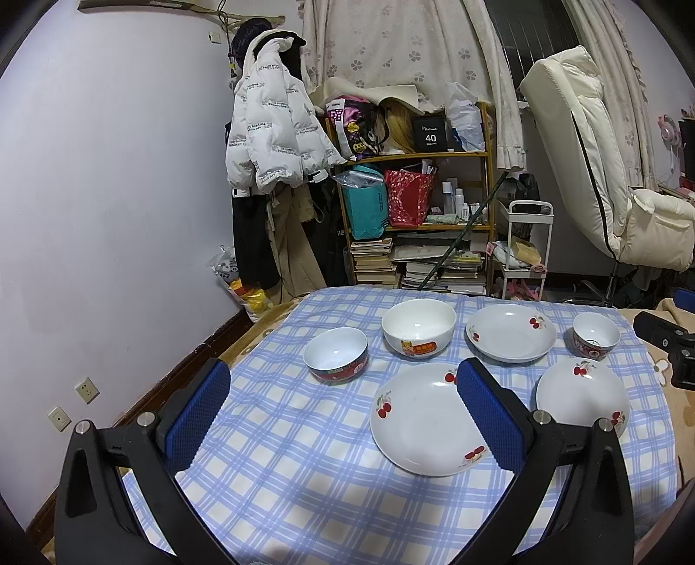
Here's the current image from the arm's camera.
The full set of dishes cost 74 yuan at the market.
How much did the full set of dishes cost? The full set of dishes cost 74 yuan.
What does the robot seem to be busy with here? Arranging or picking up dishes
Say how far the small red-banded bowl at (335, 354) is from the point at (254, 406). Reply in plain English. The direct distance between the small red-banded bowl at (335, 354) and the point at (254, 406) works out to 0.173 meters.
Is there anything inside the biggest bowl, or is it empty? The biggest bowl looks empty.
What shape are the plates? Round
what is distance between the large white bowl at (418, 327) and the hanging white jacket at (273, 134)
Reply in plain English. The large white bowl at (418, 327) and the hanging white jacket at (273, 134) are 0.777 meters apart.
what is distance of the small red-banded bowl at (335, 354) to the camera
Reply in plain English. Looking through the camera, the small red-banded bowl at (335, 354) is about 0.474 meters away.
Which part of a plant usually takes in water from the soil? The roots
